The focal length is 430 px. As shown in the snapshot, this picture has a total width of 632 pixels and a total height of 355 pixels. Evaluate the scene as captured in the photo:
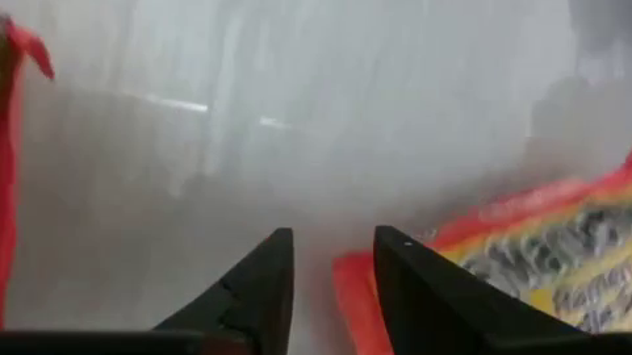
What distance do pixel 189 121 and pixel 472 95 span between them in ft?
0.32

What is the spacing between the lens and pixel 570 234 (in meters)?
0.13

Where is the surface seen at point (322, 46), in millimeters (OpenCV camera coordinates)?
(2, -37, 121)

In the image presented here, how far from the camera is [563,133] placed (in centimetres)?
17.3

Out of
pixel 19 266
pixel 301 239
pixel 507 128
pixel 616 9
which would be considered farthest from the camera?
pixel 616 9

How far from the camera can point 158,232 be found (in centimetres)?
10.3

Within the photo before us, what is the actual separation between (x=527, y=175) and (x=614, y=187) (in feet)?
0.10

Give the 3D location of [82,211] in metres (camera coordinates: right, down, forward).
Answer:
(-0.054, 0.008, 0.095)

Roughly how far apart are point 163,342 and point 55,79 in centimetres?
8.1

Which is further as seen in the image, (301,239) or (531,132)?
(531,132)

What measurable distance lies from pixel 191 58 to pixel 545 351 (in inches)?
3.69

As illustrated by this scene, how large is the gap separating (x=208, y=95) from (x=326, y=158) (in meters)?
0.04

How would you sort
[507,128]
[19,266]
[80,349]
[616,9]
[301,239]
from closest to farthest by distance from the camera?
[80,349] < [19,266] < [301,239] < [507,128] < [616,9]

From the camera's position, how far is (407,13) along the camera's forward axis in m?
0.14

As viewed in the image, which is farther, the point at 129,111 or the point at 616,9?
the point at 616,9

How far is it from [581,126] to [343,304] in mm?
127

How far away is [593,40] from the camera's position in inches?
7.04

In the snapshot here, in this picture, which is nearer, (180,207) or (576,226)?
(180,207)

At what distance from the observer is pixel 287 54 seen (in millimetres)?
116

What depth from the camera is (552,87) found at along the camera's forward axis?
0.553 ft

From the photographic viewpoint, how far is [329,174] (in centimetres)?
12.5

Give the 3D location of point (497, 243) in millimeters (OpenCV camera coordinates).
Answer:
(50, 18, 121)

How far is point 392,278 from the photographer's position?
0.09m
